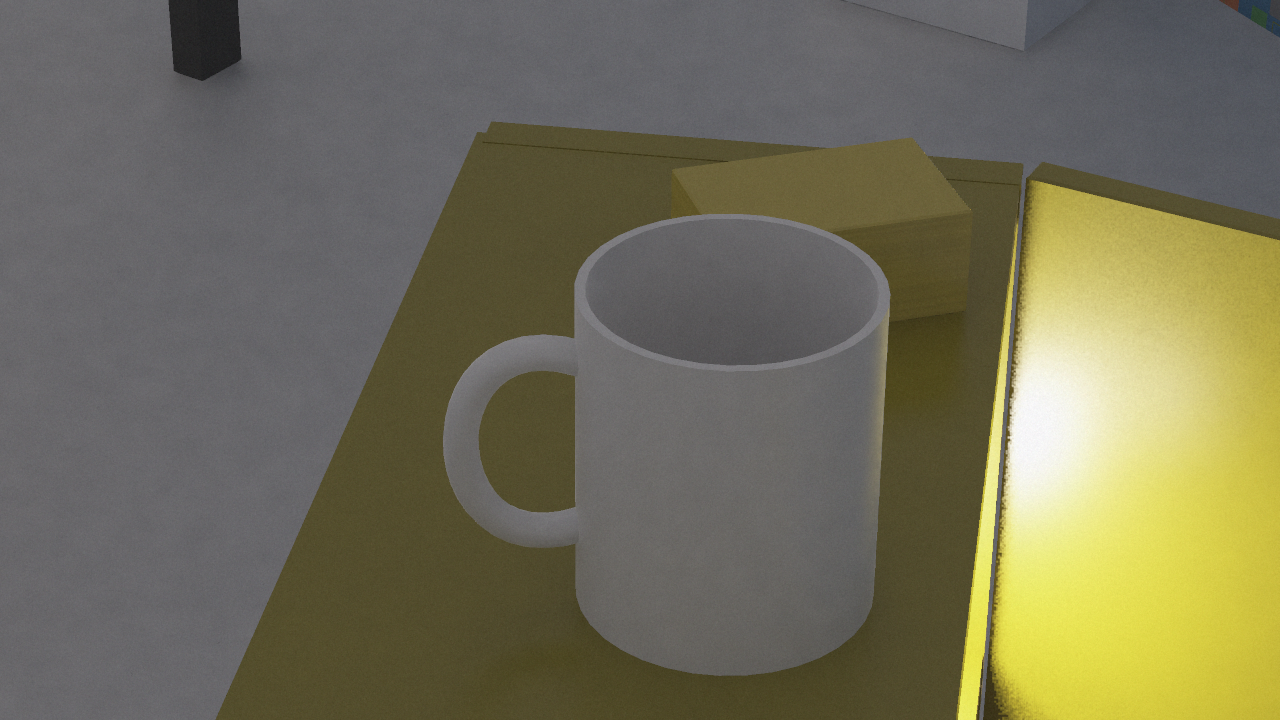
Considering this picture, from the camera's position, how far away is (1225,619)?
1173 mm

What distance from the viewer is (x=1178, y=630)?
118.6 centimetres

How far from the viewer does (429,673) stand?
2.861ft

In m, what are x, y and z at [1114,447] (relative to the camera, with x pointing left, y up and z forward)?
(-0.174, -0.032, 1.161)

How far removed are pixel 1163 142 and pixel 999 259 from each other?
9.828 ft

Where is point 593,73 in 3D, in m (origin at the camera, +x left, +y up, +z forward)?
(0.061, 0.378, 4.168)

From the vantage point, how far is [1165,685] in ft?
3.94

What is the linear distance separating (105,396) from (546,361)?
2673 mm

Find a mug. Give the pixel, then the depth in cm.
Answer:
(709,457), 83.6 cm

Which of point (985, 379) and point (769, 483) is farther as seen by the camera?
point (985, 379)

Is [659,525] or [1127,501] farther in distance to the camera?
[1127,501]

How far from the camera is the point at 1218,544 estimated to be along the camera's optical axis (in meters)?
1.16

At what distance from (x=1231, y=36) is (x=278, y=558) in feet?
5.61

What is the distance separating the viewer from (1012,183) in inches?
44.08

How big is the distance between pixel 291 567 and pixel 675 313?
5.25 inches

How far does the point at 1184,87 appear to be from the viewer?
13.599 feet

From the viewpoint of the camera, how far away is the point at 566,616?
0.90m

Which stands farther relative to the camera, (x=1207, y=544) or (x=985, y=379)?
(x=1207, y=544)
